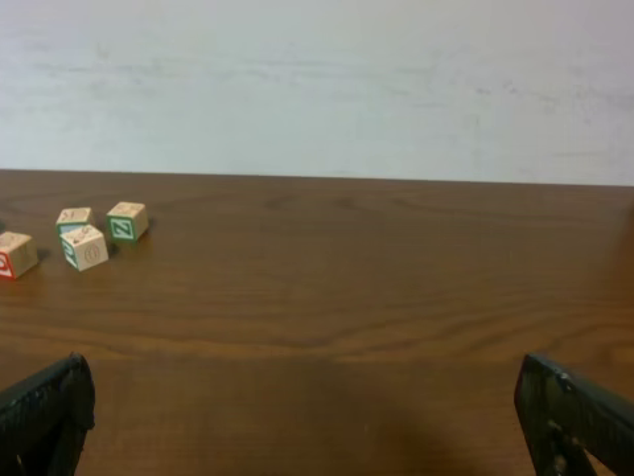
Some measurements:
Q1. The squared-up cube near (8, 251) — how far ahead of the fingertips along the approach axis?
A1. About 26.2 centimeters along the axis.

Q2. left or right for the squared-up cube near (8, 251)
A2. Confirmed: left.

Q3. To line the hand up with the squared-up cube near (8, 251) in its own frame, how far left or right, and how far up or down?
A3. The gripper should go 25.7 centimeters to the left and 9.7 centimeters down.

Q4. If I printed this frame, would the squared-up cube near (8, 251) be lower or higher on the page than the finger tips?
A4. The squared-up cube near (8, 251) is higher in the frame.

